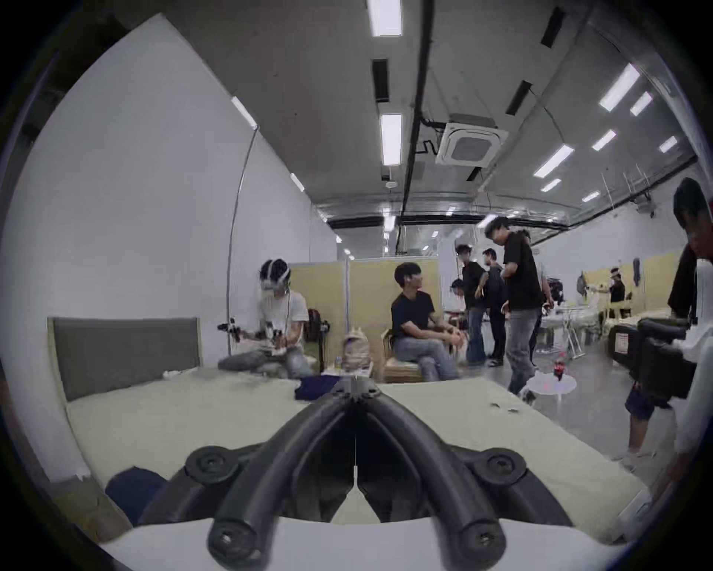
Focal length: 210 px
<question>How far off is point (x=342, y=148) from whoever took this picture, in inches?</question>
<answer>202.8 inches</answer>
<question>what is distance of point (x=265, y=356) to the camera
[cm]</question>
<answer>150.6 centimeters</answer>
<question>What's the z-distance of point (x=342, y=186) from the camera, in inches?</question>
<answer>282.4 inches</answer>
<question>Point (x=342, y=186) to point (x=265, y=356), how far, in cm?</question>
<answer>706.9 centimeters</answer>
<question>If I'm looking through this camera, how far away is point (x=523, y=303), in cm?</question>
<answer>126.6 centimeters</answer>
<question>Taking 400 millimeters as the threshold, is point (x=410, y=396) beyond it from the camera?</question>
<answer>yes</answer>
